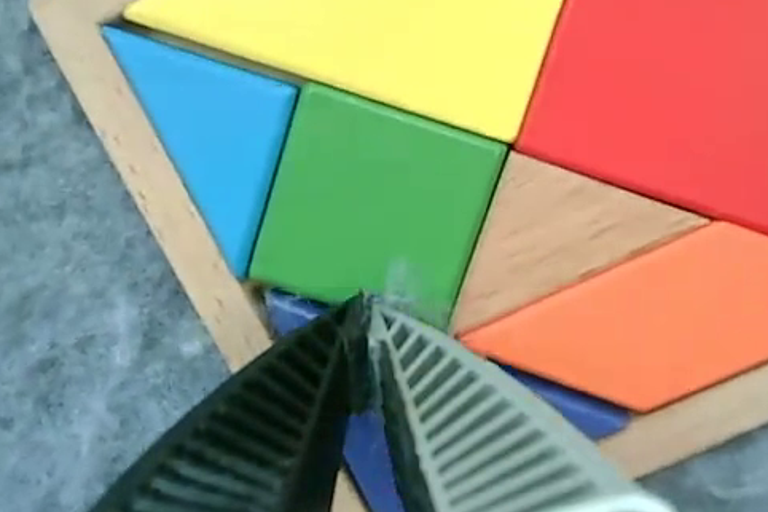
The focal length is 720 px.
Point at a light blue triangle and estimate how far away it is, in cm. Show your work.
Position in the image: (211, 125)
Endpoints: (169, 155), (294, 86)
Size in the image = √((294 − 169)² + (155 − 86)²) = 143 px
True size ≈ 2.5 cm
Distance = focal length × true size / size in the image = 720 × 2.5 / 143 = 12.6 cm
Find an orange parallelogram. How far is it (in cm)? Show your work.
Position in the image: (690, 307)
Endpoints: (659, 248), (716, 381)
Size in the image = √((716 − 659)² + (381 − 248)²) = 145 px
True size ≈ 2.5 cm
Distance = focal length × true size / size in the image = 720 × 2.5 / 145 = 12.4 cm
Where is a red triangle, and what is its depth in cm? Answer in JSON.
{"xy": [714, 51], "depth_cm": 11.5}
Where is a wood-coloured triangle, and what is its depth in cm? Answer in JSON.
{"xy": [569, 238], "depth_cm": 11.9}
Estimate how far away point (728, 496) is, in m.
0.133
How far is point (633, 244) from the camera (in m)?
0.119
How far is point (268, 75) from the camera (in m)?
0.121
